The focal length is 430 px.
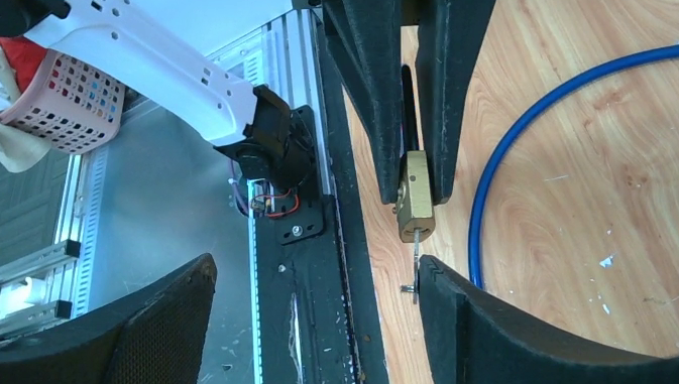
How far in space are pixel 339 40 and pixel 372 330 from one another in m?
0.366

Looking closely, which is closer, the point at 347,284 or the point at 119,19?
the point at 119,19

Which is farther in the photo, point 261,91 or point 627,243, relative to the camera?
point 261,91

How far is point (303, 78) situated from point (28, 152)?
19.86 inches

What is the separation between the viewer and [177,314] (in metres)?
0.110

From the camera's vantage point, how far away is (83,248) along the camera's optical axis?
0.766m

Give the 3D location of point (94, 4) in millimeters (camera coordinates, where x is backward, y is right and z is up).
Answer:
(-327, -184, 141)

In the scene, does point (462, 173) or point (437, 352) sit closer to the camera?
point (437, 352)

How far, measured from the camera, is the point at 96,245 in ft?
2.466

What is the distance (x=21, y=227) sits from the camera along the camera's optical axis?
2.613 metres

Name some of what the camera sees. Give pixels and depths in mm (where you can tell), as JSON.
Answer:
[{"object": "brass padlock", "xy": [416, 203], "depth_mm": 148}, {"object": "key", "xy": [416, 258]}]

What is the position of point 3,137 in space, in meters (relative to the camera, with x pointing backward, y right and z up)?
(-0.714, -0.560, 0.091)

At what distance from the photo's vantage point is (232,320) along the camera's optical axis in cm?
55.4

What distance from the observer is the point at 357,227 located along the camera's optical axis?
0.528 meters

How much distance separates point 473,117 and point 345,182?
0.571ft

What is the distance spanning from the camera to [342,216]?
1.785 feet

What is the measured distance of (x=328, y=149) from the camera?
59.5cm

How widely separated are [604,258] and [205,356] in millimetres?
471
